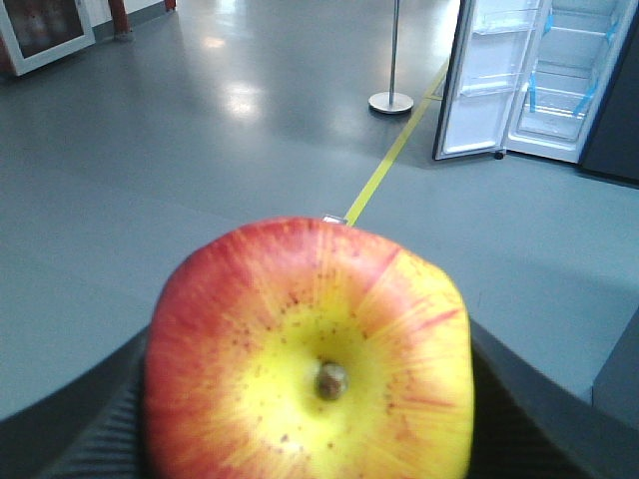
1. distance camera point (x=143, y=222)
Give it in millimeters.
2111 mm.
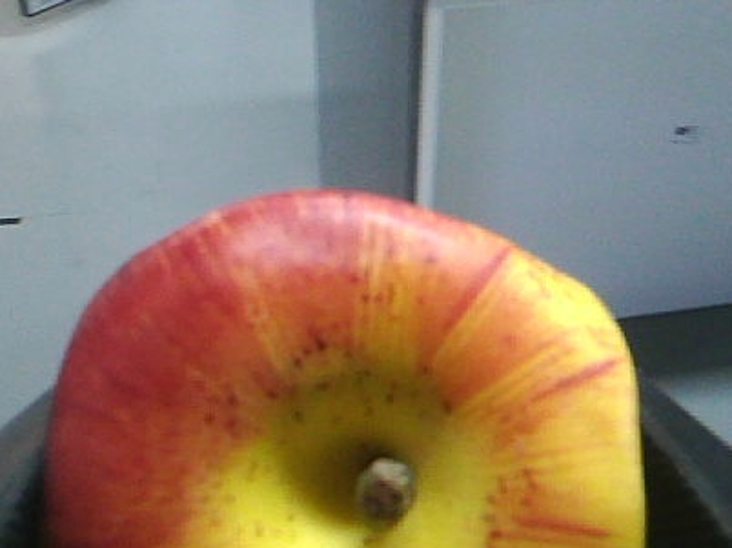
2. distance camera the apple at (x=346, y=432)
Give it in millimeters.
96 mm.
